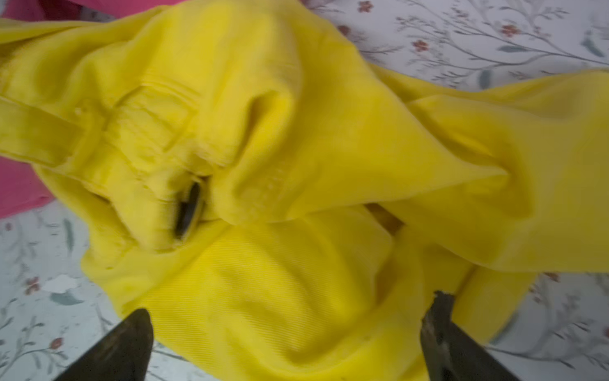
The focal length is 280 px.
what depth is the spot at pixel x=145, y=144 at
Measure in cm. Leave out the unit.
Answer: 15.1
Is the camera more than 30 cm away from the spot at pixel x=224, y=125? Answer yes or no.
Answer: no
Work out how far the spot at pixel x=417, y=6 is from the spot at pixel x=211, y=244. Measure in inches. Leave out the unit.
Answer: 12.2
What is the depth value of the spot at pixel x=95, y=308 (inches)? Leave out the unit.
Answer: 9.1
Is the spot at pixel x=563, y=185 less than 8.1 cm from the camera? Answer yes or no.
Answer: no
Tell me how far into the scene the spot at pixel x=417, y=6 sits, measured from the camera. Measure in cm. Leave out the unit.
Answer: 29.6
